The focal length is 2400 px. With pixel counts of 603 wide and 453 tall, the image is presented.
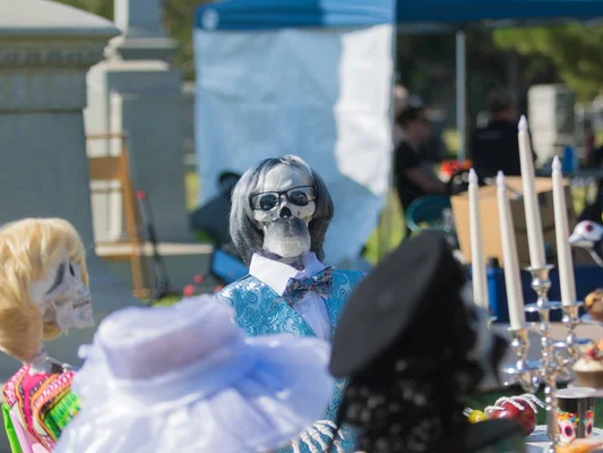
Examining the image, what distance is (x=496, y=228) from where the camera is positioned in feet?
41.7

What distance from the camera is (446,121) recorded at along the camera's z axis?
248 ft

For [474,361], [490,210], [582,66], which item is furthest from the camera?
[582,66]

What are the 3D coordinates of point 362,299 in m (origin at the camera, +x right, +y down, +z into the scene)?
(0.09, 0.11, 3.61)

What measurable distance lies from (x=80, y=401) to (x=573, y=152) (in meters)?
15.0

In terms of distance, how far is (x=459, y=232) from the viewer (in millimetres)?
13297

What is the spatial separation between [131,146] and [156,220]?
0.68 metres

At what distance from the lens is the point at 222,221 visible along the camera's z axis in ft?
55.3

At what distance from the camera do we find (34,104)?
30.8ft

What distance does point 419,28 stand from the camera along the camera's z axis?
21.8m

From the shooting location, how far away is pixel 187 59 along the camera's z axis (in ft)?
227

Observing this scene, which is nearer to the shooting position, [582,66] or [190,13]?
[582,66]

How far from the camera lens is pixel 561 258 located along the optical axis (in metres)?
4.70

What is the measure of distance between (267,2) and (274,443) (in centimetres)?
1404

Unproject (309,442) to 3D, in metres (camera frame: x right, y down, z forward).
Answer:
(0.02, 0.54, 6.02)

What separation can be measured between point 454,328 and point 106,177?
43.8 ft

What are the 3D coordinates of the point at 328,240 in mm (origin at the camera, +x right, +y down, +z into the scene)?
(183, 95, 16125)

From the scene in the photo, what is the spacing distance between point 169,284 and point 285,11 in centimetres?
235

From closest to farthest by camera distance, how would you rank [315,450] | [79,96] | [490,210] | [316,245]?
[315,450] → [316,245] → [79,96] → [490,210]

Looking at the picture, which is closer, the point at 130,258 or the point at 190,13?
the point at 130,258

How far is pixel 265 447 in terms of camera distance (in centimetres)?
375

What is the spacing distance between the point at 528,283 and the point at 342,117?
11.8ft
